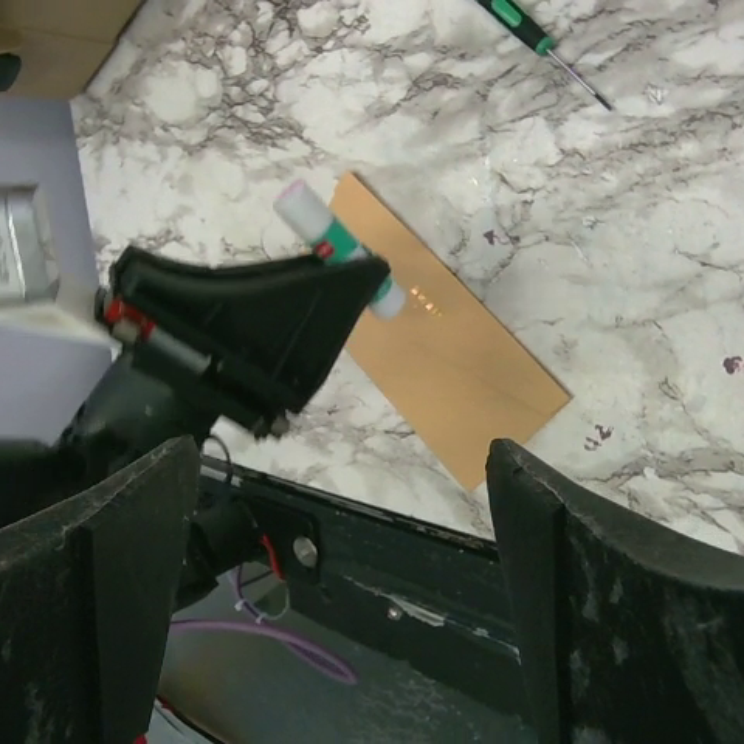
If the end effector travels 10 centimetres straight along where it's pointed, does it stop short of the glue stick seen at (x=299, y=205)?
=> yes
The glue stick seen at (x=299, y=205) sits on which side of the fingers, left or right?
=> left
